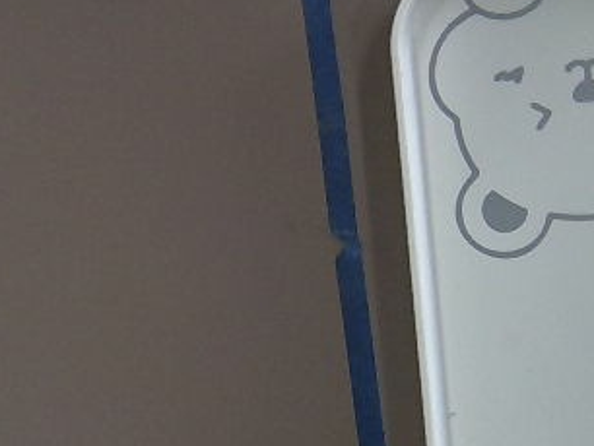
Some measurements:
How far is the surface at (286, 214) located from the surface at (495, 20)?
102 mm

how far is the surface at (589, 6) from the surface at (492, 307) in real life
113 mm

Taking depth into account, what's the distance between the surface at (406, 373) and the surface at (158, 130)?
129 mm

